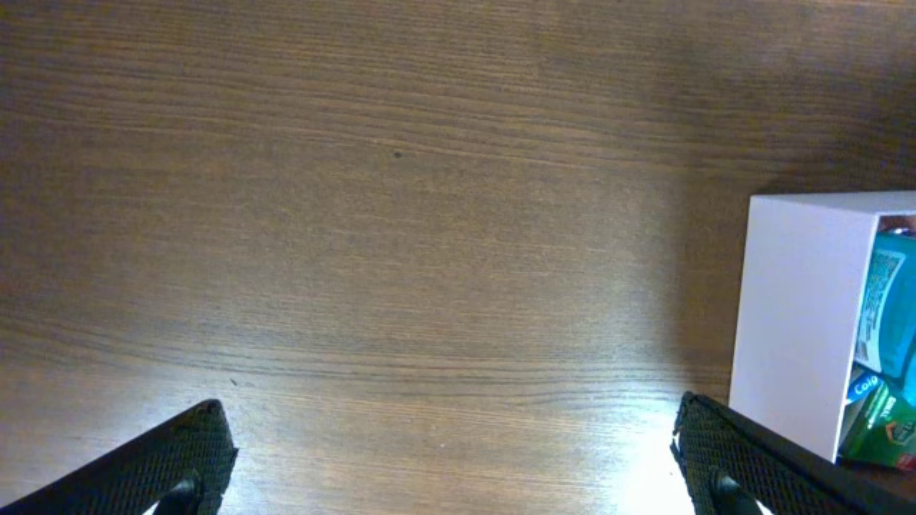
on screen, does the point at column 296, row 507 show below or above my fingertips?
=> below
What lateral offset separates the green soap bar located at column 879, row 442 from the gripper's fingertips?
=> 27.4cm to the right
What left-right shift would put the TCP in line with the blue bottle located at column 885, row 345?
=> 19.6cm to the right
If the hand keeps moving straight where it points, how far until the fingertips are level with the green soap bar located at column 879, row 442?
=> 14.7cm
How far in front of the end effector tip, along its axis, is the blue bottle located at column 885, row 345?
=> 10.2cm
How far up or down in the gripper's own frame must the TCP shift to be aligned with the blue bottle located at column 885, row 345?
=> 5.7cm down
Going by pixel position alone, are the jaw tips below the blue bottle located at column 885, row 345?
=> yes
